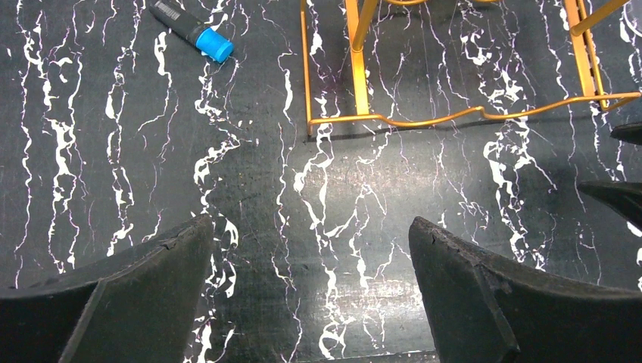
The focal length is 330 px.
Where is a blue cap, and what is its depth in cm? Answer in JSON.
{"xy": [217, 47], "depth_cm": 35.5}
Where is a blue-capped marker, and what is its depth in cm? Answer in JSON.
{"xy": [188, 26], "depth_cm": 36.0}
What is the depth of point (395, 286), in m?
0.342
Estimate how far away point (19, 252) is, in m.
0.337
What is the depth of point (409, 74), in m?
0.374
